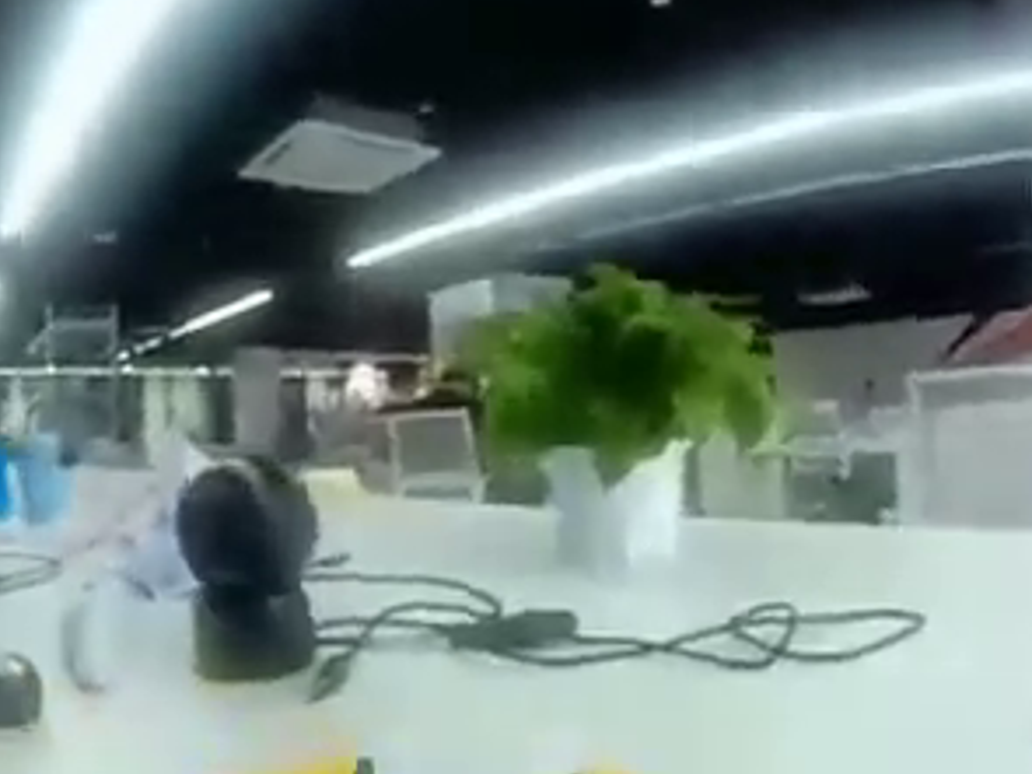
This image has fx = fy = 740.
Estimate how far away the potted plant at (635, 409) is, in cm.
75.2
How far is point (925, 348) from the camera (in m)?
4.436
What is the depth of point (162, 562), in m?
0.643
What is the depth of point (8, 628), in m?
0.480
